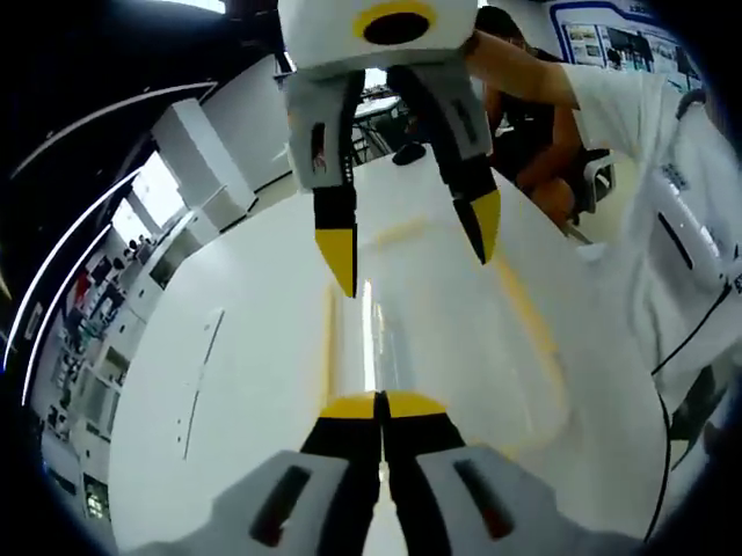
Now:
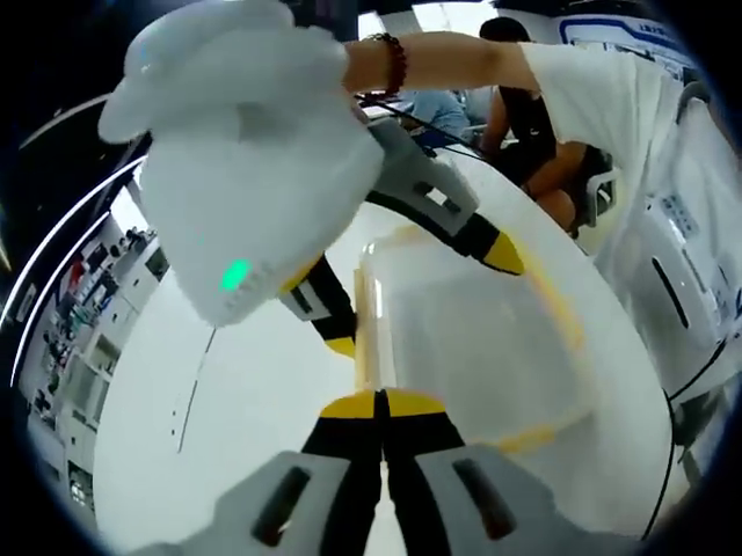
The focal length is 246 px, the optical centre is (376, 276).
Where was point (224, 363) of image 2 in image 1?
[224, 371]
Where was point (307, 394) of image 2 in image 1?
[300, 400]
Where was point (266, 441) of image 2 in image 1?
[263, 446]
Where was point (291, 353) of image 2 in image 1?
[285, 360]
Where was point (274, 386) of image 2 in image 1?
[270, 393]
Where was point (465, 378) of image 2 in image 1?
[452, 384]
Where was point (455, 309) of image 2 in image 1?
[443, 313]
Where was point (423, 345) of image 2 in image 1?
[411, 351]
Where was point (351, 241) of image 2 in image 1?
hidden
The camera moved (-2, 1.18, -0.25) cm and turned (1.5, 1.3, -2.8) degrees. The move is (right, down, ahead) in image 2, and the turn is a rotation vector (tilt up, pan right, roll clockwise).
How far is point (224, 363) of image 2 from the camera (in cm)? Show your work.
In image 1: (224, 371)
Lens distortion: too large to triangulate
Depth ≈ 27.4 cm
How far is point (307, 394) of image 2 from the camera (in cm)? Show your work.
In image 1: (300, 400)
Lens distortion: too large to triangulate
Depth ≈ 21.2 cm
